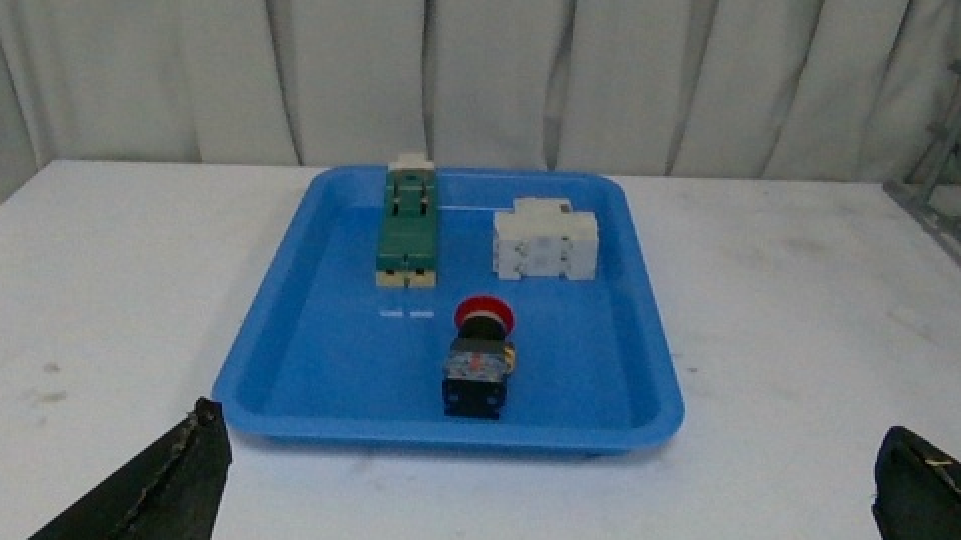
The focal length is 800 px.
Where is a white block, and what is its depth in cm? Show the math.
Position in the image: (545, 243)
Edges: (493, 238), (597, 238)
Size in the image = 597 - 493 = 104 px
Real size ≈ 7.8 cm
Distance = focal length × real size / size in the image = 800 × 7.8 / 104 = 60.0 cm
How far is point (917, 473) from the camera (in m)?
0.09
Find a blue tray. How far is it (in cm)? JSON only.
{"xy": [269, 371], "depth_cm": 49.6}
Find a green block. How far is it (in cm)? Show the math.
Position in the image: (405, 227)
Edges: (381, 223), (437, 223)
Size in the image = 437 - 381 = 56 px
Real size ≈ 4.3 cm
Distance = focal length × real size / size in the image = 800 × 4.3 / 56 = 61.4 cm
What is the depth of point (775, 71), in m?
0.70
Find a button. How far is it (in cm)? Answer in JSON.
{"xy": [481, 355], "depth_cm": 48.2}
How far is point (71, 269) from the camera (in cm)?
61.4
